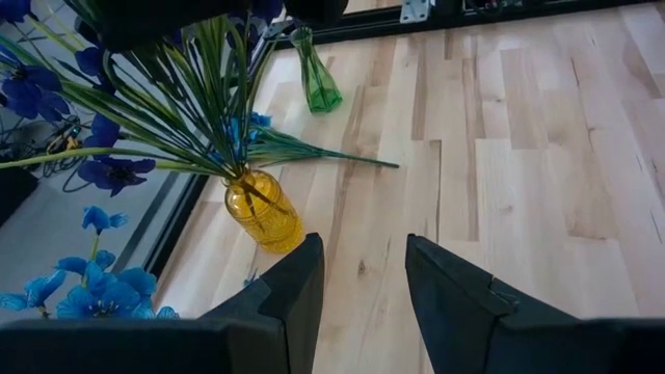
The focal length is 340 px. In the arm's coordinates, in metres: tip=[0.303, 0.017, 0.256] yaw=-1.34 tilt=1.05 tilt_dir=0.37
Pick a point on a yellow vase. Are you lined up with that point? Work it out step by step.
Yellow vase: at (264, 211)
Where the gripper would land, going straight down: below the picture
Offset right in the picture ≈ -0.137 m
Offset up in the picture ≈ 0.166 m
Picture right, in the arm's axes = (cos(yaw), sin(yaw)) = (cos(-1.34), sin(-1.34)) = (0.229, -0.973)
Picture up, in the arm's axes = (-sin(yaw), cos(yaw)) = (0.973, 0.229)
Move = offset right × picture right + offset up × picture up = -0.137 × (0.229, -0.973) + 0.166 × (0.973, 0.229) = (0.130, 0.171) m
Goal = tip + move = (0.303, 0.017) + (0.130, 0.171) = (0.433, 0.188) m
Distance to move = √(0.130² + 0.171²) = 0.215 m
Lined up (within 0.02 m)? 0.215 ≥ 0.02, so no
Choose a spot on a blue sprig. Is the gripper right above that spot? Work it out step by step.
Blue sprig: at (311, 154)
Where the gripper would land, going straight down: below the picture
Offset right in the picture ≈ -0.108 m
Offset up in the picture ≈ 0.310 m
Picture right, in the arm's axes = (cos(yaw), sin(yaw)) = (cos(-1.34), sin(-1.34)) = (0.229, -0.973)
Picture up, in the arm's axes = (-sin(yaw), cos(yaw)) = (0.973, 0.229)
Move = offset right × picture right + offset up × picture up = -0.108 × (0.229, -0.973) + 0.310 × (0.973, 0.229) = (0.277, 0.176) m
Goal = tip + move = (0.303, 0.017) + (0.277, 0.176) = (0.580, 0.193) m
Distance to move = √(0.277² + 0.176²) = 0.328 m
Lined up (within 0.02 m)? 0.328 ≥ 0.02, so no
